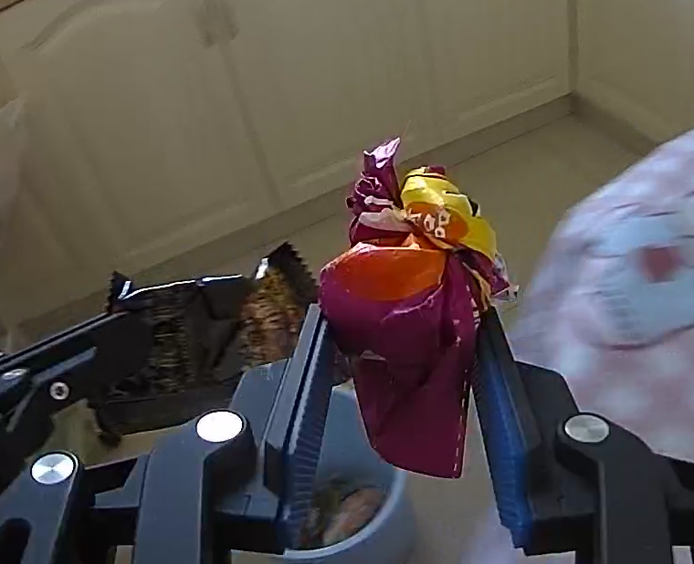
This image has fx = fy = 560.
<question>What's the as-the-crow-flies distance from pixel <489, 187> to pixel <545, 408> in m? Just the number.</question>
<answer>1.33</answer>
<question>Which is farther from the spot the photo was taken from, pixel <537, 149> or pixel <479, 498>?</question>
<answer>pixel <537, 149></answer>
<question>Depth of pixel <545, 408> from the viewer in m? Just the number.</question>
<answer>0.09</answer>
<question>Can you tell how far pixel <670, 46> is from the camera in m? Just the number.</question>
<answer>1.00</answer>
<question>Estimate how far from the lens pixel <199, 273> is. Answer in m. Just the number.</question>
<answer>1.35</answer>
